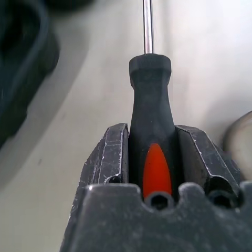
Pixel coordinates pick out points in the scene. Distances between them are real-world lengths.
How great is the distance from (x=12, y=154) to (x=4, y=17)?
81 mm

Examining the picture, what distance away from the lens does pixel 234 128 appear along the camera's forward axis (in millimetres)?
116

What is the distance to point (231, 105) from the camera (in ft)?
0.41

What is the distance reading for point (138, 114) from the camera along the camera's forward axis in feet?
0.29

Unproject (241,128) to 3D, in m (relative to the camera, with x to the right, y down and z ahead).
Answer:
(0.064, 0.001, 0.111)

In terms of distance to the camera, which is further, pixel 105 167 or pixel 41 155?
pixel 41 155

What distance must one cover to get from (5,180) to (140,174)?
8.8cm

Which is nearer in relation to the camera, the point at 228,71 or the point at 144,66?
the point at 144,66

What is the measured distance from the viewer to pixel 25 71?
0.12 meters

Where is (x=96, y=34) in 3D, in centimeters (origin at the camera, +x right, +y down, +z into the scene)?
(-2.0, -6.2, 14.2)

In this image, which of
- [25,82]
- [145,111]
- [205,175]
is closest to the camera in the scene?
[205,175]

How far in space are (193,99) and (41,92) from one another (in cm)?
9.7

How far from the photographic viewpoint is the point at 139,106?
92mm

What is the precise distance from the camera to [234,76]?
0.13 metres

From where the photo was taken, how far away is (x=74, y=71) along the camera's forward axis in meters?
0.14

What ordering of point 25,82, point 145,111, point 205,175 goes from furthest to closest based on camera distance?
point 25,82
point 145,111
point 205,175

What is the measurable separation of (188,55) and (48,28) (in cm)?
8.7

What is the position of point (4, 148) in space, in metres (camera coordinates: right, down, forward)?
(-0.072, 0.014, 0.126)

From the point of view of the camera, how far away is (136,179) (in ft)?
0.25

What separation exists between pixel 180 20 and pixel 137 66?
7.0 cm

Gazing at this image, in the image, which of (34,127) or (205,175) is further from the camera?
(34,127)

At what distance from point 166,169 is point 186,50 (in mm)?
92

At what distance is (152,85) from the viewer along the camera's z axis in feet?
0.31
